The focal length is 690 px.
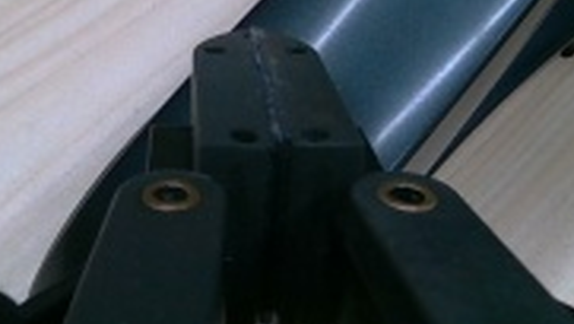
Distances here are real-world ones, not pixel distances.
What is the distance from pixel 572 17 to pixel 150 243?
181 millimetres

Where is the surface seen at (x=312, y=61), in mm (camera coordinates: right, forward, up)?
(4, 107, 16)

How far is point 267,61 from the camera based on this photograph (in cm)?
10.9

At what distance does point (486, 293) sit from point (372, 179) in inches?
0.82

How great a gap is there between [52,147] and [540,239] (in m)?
0.136

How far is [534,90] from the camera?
0.218 meters

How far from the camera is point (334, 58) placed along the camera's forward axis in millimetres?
118

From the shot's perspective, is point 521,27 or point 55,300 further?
point 521,27

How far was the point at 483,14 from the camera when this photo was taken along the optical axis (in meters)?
0.131

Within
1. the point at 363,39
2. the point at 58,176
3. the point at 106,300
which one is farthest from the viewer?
the point at 58,176

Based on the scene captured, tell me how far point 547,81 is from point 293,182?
158 millimetres

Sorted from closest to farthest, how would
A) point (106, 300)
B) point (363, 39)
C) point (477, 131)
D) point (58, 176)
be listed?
point (106, 300), point (363, 39), point (58, 176), point (477, 131)

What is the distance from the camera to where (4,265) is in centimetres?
17.2

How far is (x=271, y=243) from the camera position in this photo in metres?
0.090

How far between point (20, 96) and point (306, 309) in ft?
0.437

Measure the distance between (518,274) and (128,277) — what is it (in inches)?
1.44

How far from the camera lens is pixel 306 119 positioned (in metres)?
0.090

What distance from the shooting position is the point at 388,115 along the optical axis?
0.372ft

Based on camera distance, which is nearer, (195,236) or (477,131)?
(195,236)

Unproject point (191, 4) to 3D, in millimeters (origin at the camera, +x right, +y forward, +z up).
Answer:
(-30, 213, 50)

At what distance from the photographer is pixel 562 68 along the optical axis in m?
0.223

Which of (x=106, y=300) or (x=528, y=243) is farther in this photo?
(x=528, y=243)

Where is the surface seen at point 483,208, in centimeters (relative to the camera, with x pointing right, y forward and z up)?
(5.3, 19.8, -1.2)
